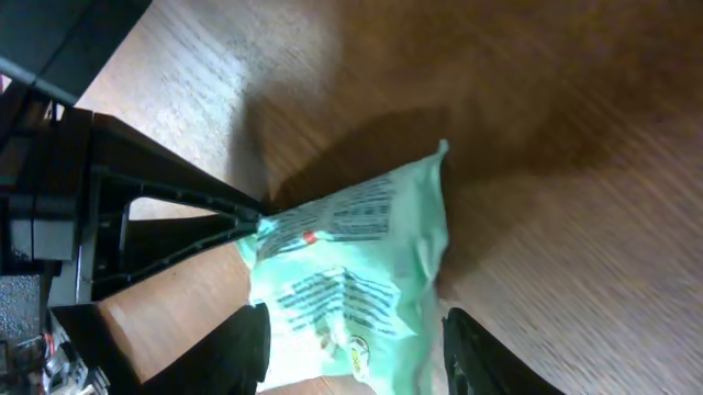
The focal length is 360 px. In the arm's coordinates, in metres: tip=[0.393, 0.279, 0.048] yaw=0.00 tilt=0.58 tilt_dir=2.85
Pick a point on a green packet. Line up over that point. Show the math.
Green packet: pixel (343, 254)
Spot straight below the gripper: (387, 288)
Gap right in the picture ≈ -0.017 m
Gap up in the picture ≈ 0.008 m
Picture right, in the arm's axes = (cos(yaw), sin(yaw)) = (cos(0.00), sin(0.00)) = (1.000, 0.000)
Picture up, in the arm's axes = (-sin(yaw), cos(yaw)) = (0.000, 1.000)
Move = gap right × picture right + gap up × picture up = -0.017 × (1.000, 0.000) + 0.008 × (0.000, 1.000) = (-0.017, 0.008) m
Target = tip + move = (0.393, 0.279) + (-0.017, 0.008) = (0.376, 0.287) m
Distance to move = √((-0.017)² + 0.008²) = 0.019 m
Lined up to begin with (within 0.02 m)? 0.019 < 0.02, so yes
